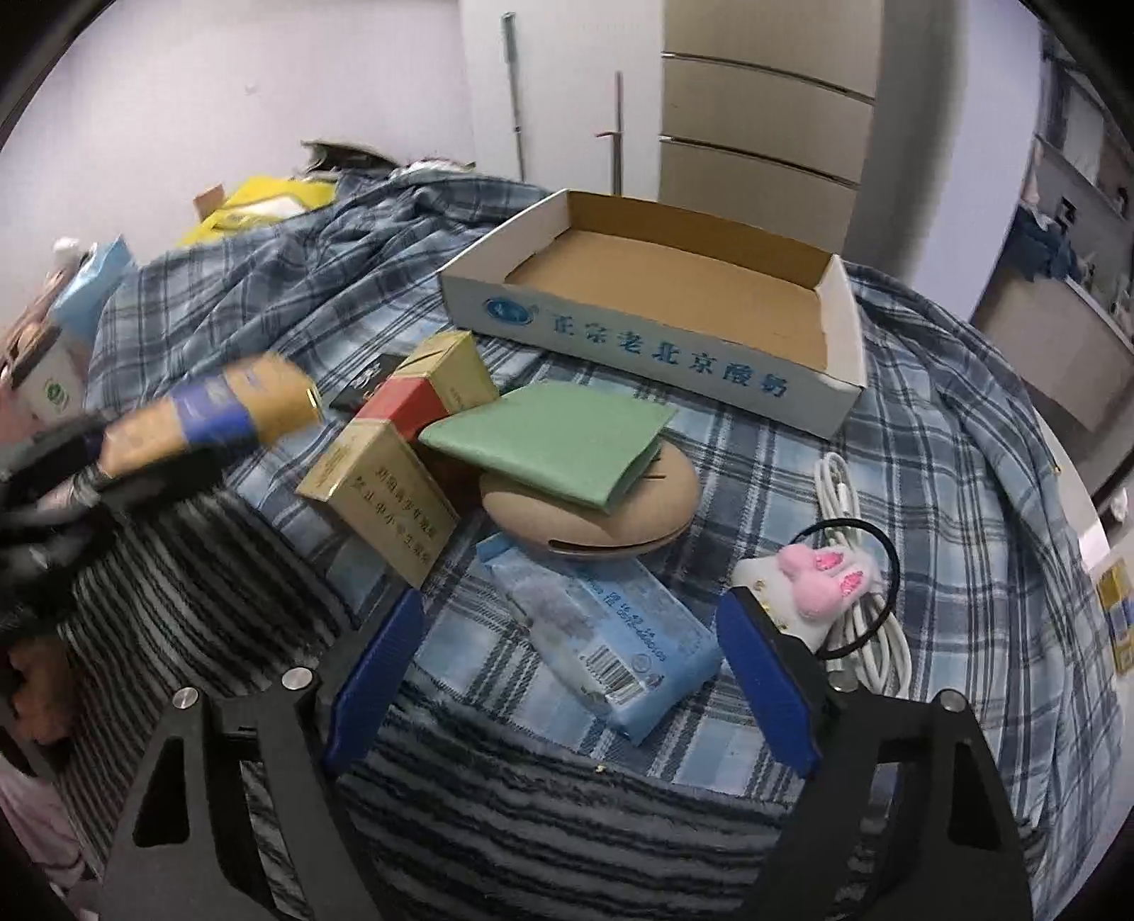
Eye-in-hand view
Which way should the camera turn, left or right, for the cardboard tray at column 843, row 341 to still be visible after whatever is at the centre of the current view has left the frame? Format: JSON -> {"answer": "right"}
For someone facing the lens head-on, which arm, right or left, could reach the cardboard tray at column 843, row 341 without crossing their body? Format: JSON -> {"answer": "left"}
